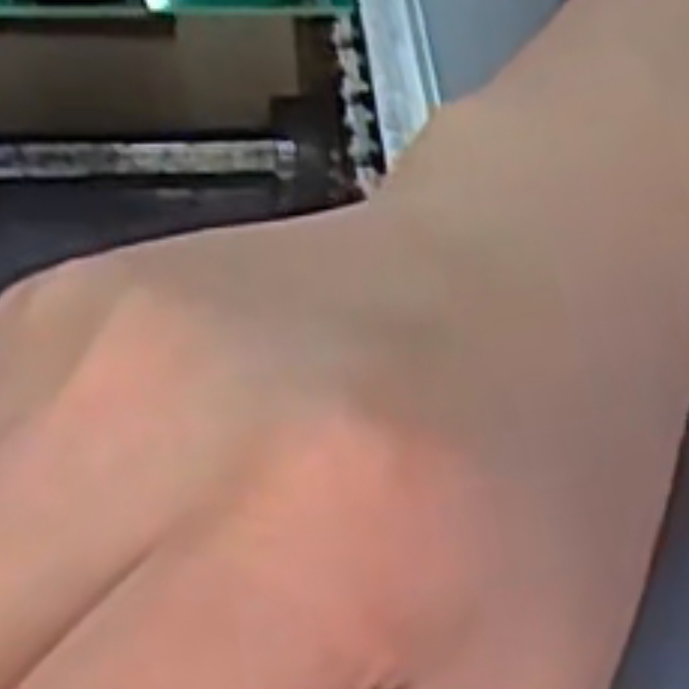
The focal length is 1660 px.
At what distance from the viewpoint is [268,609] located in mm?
137

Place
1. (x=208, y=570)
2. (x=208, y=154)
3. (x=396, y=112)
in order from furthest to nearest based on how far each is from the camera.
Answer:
(x=208, y=154)
(x=396, y=112)
(x=208, y=570)

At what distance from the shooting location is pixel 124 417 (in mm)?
151

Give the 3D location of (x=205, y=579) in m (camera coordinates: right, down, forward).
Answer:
(-0.012, 0.020, 0.138)

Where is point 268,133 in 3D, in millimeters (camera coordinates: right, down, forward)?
(-20, -55, 434)

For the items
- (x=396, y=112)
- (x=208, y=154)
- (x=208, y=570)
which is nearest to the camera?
(x=208, y=570)

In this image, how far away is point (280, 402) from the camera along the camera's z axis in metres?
0.147

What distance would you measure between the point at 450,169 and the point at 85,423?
75mm

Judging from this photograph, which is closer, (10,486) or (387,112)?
(10,486)

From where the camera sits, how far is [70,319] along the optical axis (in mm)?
162

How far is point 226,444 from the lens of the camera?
0.480 feet

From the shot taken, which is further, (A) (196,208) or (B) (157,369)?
(A) (196,208)

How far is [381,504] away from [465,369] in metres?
0.027

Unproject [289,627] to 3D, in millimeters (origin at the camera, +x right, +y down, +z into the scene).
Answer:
(-5, 24, 138)

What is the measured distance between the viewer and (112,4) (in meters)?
0.361

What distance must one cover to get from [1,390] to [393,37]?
202mm

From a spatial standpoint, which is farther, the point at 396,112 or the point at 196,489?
the point at 396,112

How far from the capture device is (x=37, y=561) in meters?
0.150

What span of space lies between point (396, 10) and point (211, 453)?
22.5 cm

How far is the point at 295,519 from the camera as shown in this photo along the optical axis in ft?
0.456

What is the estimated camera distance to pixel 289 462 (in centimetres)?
14.1
